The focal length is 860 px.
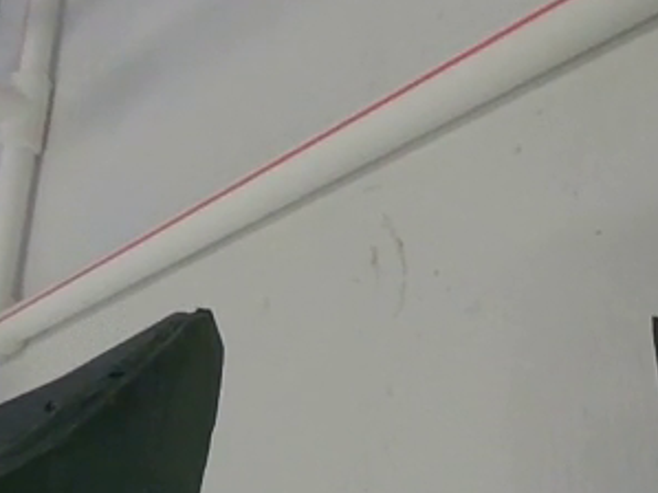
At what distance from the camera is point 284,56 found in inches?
19.05

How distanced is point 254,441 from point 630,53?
0.245 metres

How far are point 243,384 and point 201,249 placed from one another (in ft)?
0.320

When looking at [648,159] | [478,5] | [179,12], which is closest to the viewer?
[648,159]

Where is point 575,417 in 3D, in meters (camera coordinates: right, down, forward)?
(0.082, 0.057, 0.280)

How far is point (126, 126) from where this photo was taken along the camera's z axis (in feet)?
2.022

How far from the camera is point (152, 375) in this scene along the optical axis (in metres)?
0.120

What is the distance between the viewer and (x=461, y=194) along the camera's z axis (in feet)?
1.154

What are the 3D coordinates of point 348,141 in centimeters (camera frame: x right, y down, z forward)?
(1.0, -4.9, 40.4)

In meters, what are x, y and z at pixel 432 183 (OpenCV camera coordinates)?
(0.045, -0.027, 0.367)

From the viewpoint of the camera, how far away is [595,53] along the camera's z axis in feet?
1.034

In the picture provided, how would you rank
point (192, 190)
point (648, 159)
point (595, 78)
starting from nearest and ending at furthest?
point (648, 159), point (595, 78), point (192, 190)

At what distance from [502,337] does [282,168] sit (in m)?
0.165

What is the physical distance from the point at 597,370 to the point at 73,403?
0.703 ft

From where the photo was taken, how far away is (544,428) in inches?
11.38

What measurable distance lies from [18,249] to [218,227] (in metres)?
0.264

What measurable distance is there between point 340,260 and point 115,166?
0.874 feet

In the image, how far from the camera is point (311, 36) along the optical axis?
1.541ft

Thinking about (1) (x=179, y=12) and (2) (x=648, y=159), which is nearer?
(2) (x=648, y=159)

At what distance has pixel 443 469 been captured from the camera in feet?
1.052

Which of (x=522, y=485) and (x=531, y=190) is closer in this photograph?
(x=522, y=485)

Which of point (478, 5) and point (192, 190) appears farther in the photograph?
point (192, 190)

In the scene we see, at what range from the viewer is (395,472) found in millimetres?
340
